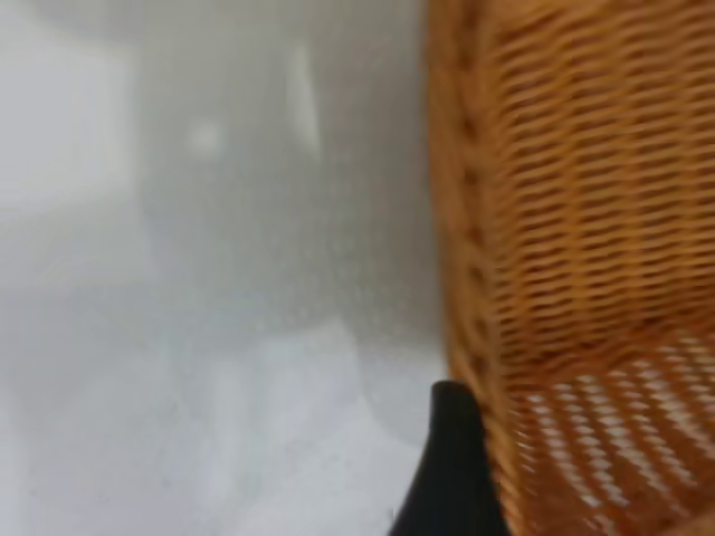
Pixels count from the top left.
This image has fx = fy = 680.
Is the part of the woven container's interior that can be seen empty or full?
Empty

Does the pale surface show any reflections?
Yes, it does.

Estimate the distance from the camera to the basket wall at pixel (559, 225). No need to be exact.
10 inches

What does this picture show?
A brown wicker basket sits on a shiny, pale grey-white surface, with a blurry dark gripper tip at the bottom edge.

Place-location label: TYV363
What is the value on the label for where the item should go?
TYV363

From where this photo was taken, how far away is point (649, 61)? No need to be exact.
9 inches

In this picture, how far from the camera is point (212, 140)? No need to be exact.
9 inches

